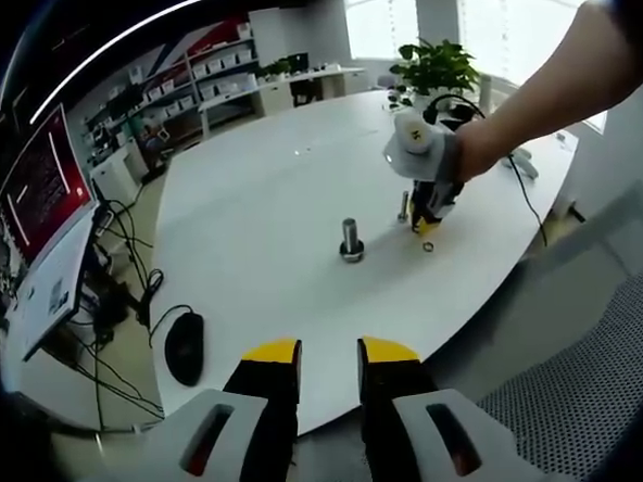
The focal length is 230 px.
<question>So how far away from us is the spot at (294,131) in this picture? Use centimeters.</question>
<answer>approx. 78.5 centimeters</answer>
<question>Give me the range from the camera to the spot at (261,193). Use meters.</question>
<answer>approx. 0.516 meters</answer>
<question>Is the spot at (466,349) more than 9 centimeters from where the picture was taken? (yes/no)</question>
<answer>yes</answer>
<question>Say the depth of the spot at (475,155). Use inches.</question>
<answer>approx. 8.2 inches</answer>
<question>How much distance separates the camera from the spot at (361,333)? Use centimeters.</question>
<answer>approx. 26.8 centimeters</answer>
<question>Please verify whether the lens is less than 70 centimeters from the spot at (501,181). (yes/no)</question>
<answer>yes</answer>
